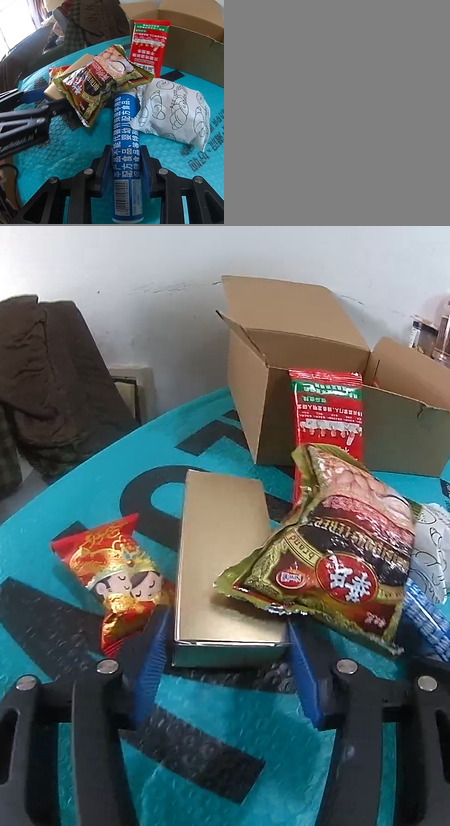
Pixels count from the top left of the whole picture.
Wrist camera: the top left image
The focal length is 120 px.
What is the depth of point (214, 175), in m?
0.100
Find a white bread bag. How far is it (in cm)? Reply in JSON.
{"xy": [175, 108], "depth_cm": 10.8}
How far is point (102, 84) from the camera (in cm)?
10.8
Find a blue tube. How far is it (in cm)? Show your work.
Position in the image: (126, 149)
Edge pixels: (112, 158), (140, 158)
Size in the image = 140 - 112 = 28 px
Actual size ≈ 2.4 cm
Distance = focal length * actual size / size in the image = 120 * 2.4 / 28 = 10.3 cm
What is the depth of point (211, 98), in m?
0.159
